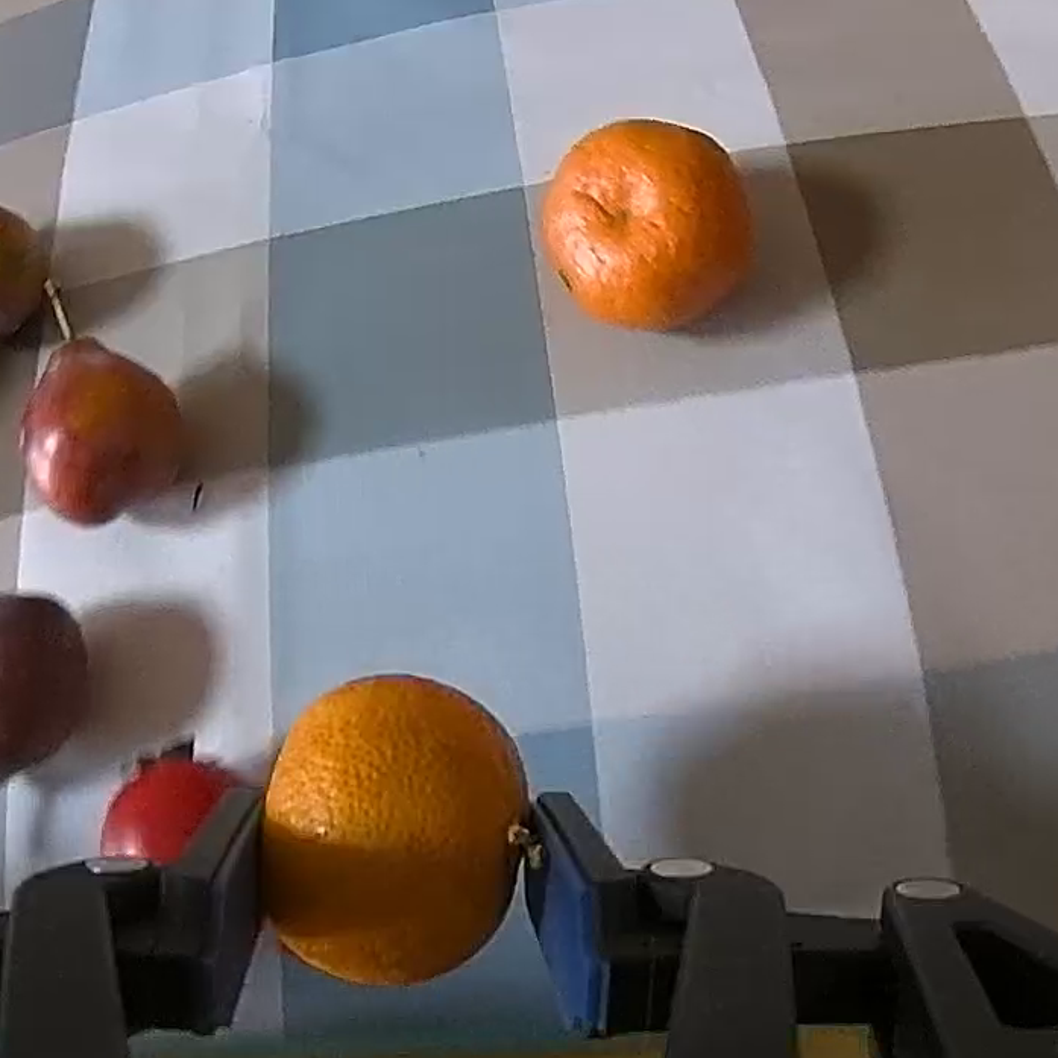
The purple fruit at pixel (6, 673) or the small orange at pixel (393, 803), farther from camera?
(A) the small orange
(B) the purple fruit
B
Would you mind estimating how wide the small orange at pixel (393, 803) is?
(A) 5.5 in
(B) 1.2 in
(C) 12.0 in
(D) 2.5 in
B
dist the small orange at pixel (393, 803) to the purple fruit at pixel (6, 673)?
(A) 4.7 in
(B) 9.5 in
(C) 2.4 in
A
